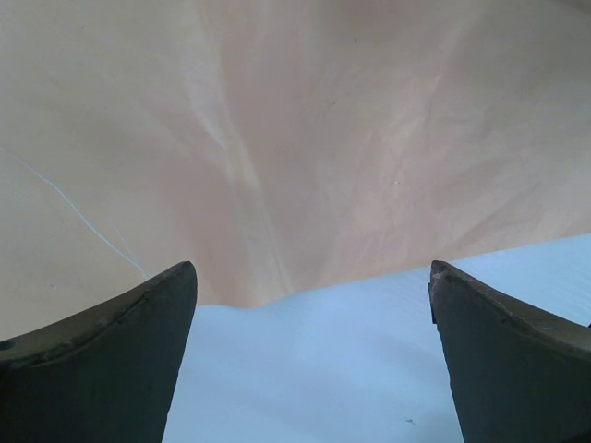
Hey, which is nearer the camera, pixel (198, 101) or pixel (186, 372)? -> Pixel (198, 101)
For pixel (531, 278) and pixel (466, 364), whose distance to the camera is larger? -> Pixel (531, 278)
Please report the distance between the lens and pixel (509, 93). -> 19.1 cm
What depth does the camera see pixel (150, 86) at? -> 21.9 cm
